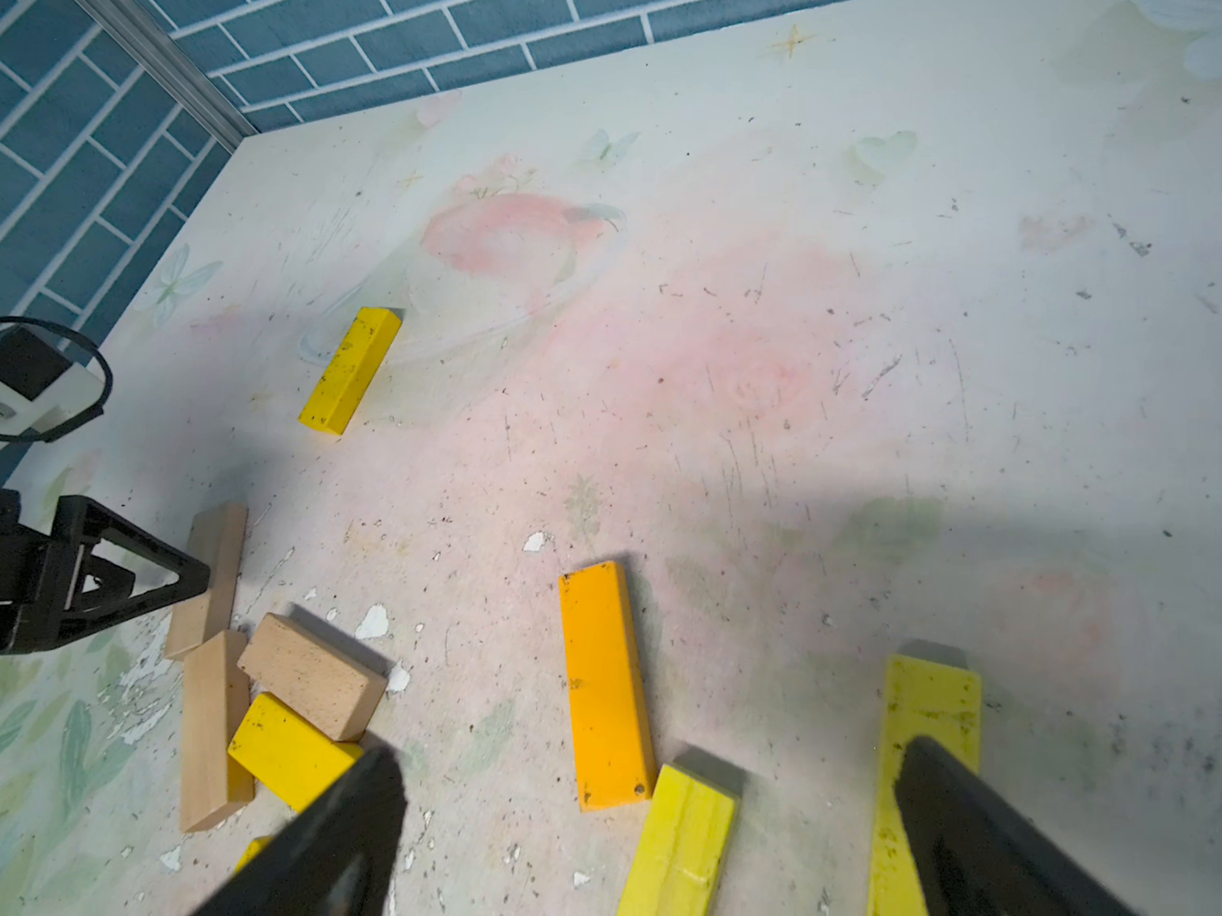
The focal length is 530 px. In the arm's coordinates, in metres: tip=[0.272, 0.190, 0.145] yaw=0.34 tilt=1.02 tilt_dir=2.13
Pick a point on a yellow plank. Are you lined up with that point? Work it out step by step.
Yellow plank: at (930, 707)
Going straight down, the gripper lands at: (755, 772)
Gap right in the image ≈ 0.065 m
Gap up in the image ≈ 0.017 m
Image right, in the arm's axes = (cos(yaw), sin(yaw)) = (cos(0.34), sin(0.34)) = (0.943, 0.333)
Image up, in the arm's axes = (-sin(yaw), cos(yaw)) = (-0.333, 0.943)
Move = gap right × image right + gap up × image up = 0.065 × (0.943, 0.333) + 0.017 × (-0.333, 0.943) = (0.056, 0.038) m
New position = tip + move = (0.272, 0.190) + (0.056, 0.038) = (0.328, 0.228) m
Length of the move = √(0.056² + 0.038²) = 0.068 m
Lined up (within 0.02 m)? 0.068 ≥ 0.02, so no
